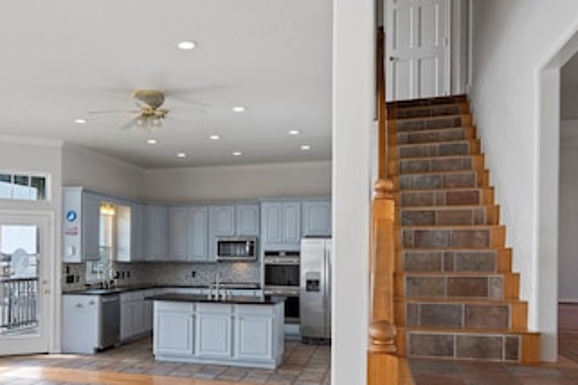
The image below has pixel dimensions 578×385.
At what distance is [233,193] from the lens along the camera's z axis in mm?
10032

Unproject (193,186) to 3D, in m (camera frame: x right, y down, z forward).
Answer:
(-1.81, -0.10, 10.17)

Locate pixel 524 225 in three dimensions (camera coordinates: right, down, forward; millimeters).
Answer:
(1529, 244, 3970)

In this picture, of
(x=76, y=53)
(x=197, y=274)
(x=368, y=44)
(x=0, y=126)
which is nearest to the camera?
(x=368, y=44)

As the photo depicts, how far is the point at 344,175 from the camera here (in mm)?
2559

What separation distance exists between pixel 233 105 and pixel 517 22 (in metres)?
2.79

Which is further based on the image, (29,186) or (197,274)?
(197,274)

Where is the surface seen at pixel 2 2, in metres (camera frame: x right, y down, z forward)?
(-1.87, -1.24, 3.47)

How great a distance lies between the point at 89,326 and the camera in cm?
728

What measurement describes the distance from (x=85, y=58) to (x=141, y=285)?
5.87 m

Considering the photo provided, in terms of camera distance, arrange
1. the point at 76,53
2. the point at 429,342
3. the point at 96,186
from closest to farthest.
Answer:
1. the point at 429,342
2. the point at 76,53
3. the point at 96,186

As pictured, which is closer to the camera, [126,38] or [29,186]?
[126,38]

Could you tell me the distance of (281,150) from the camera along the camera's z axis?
28.7 feet

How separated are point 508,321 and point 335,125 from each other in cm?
208

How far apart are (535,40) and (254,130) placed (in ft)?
13.0

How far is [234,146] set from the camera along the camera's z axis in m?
8.39

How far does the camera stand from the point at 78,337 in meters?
7.26

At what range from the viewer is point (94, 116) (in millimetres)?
6305

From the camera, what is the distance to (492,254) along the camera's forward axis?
4248mm

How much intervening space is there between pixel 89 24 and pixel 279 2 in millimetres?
1351

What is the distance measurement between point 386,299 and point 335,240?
0.83m

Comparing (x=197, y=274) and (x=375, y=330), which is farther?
(x=197, y=274)

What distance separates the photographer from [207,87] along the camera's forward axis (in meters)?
5.49
